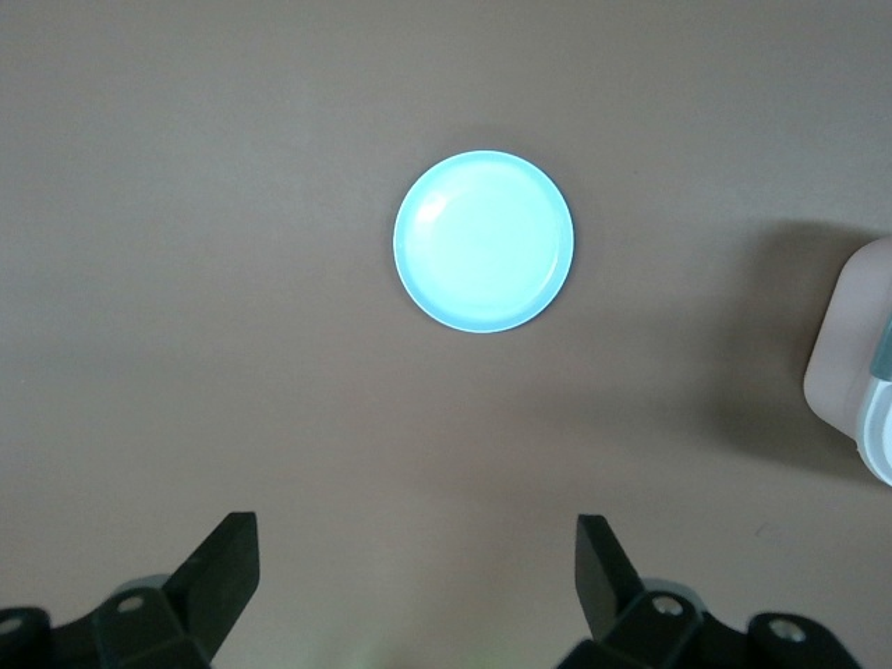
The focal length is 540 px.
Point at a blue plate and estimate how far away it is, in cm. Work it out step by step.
Location: (484, 226)
Edges: (484, 151), (484, 332)
Span in pixels = 332 − 151 = 181 px
Actual span ≈ 18.6 cm
Distance from the camera = focal length × actual span ÷ span in pixels = 540 × 18.6 ÷ 181 = 55.5 cm
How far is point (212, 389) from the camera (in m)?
0.625
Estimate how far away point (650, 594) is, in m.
0.112
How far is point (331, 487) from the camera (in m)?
0.634
